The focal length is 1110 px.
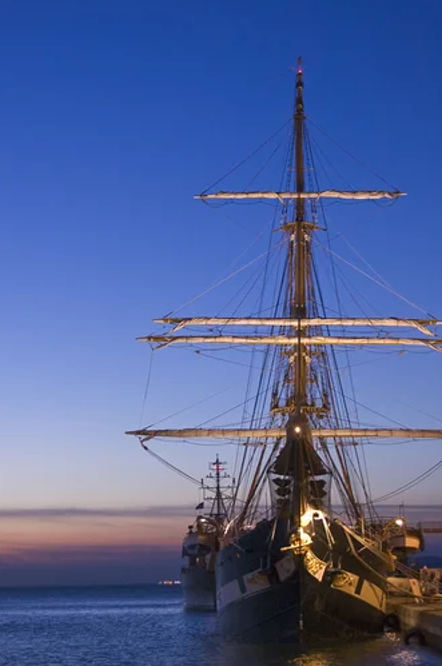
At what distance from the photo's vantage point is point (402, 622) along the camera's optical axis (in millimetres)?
41968

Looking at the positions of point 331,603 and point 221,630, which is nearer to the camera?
point 331,603

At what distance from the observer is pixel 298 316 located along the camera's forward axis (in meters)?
45.9

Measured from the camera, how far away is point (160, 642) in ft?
171

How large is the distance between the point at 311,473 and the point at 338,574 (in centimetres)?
380

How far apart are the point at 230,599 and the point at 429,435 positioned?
1359 centimetres

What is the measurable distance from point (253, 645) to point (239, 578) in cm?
244

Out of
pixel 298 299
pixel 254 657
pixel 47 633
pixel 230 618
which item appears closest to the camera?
pixel 254 657

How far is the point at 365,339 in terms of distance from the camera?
2036 inches

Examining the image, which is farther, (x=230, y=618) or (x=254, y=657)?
(x=230, y=618)

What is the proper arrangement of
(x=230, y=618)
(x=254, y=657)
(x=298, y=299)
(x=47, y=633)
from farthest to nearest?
1. (x=47, y=633)
2. (x=298, y=299)
3. (x=230, y=618)
4. (x=254, y=657)

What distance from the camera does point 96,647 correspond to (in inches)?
1983

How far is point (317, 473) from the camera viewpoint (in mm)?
39858

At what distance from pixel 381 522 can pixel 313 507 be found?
86.5 feet

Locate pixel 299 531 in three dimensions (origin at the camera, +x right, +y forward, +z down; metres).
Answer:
(2.61, 36.83, 6.59)

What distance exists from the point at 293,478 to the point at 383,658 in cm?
760

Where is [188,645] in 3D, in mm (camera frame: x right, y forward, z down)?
(-1379, 47799, 13445)

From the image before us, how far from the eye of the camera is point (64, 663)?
40.2m

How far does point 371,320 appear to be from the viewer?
51014 millimetres

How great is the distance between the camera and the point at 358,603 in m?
38.8

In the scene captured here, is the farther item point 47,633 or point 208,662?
point 47,633

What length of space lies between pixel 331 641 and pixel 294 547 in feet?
11.7

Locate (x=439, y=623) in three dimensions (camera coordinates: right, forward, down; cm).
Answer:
(655, 3327, 871)
